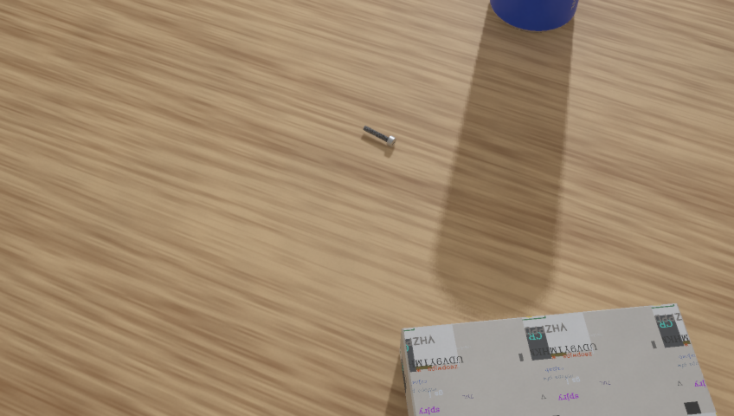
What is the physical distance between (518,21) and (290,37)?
0.136m

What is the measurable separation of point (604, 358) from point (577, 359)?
0.45 inches

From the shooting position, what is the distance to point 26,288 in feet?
1.347

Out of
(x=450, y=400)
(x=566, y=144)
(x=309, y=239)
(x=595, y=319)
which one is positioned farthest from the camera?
(x=566, y=144)

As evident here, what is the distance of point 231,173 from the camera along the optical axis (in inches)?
17.79

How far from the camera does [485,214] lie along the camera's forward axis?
438 millimetres

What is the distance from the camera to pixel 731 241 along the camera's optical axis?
0.430 m

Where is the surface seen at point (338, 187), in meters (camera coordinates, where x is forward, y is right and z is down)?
(0.447, -0.015, -0.011)

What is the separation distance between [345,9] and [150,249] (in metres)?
0.199

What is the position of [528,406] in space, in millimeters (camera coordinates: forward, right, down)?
(352, 67, 81)

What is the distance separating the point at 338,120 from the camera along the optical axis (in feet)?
1.556

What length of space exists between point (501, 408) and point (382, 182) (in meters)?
0.145

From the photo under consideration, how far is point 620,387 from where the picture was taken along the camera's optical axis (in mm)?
357

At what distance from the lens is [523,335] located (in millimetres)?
371

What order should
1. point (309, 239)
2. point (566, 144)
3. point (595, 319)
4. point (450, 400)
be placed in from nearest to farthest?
point (450, 400) → point (595, 319) → point (309, 239) → point (566, 144)

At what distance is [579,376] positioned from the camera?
360 mm

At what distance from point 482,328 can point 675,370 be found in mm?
83

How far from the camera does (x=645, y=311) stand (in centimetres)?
37.8

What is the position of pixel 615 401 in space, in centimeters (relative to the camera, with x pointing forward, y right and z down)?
(35.4, 10.3, 8.0)

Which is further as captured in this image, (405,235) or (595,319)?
(405,235)

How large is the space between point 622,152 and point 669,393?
0.152 meters

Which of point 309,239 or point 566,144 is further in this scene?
point 566,144
